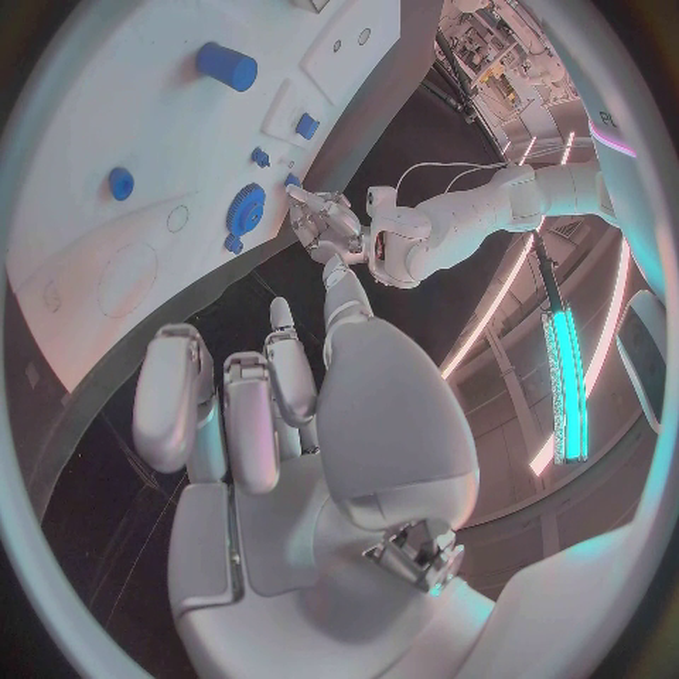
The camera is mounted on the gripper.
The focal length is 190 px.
Query: From the camera, how far is the surface at (430,297)? (Unit: inches) Reply in plain English.
Result: It's about 43.0 inches away.
Query: Tell me the distance from the viewpoint to the surface at (176,219). (Unit: inches) Reply in plain English.
Result: About 4.9 inches.
Query: Give the depth of the surface at (190,248) relative to the camera. (Unit: inches) Reply in plain English.
Result: Approximately 6.5 inches.
